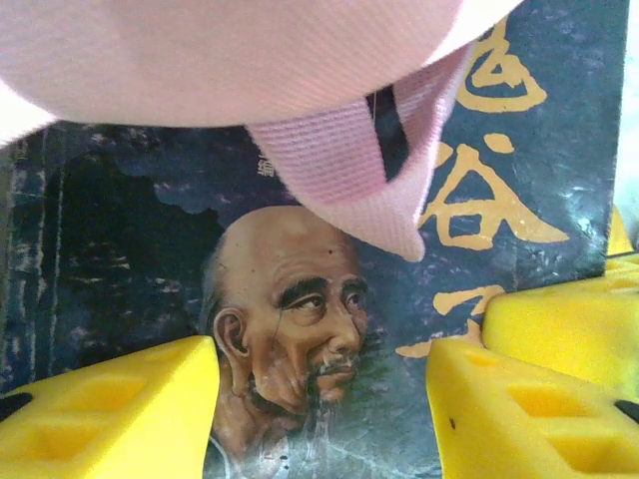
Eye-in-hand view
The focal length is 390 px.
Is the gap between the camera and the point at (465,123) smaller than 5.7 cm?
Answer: no
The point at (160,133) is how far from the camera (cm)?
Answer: Approximately 8.6 cm.
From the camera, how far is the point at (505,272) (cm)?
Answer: Somewhere near 12.0 cm.
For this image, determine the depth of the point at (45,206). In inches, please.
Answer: Its depth is about 3.1 in.
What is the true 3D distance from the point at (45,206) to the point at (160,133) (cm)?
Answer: Somewhere around 2.7 cm.
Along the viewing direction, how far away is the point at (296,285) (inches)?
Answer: The depth is 3.9 in.
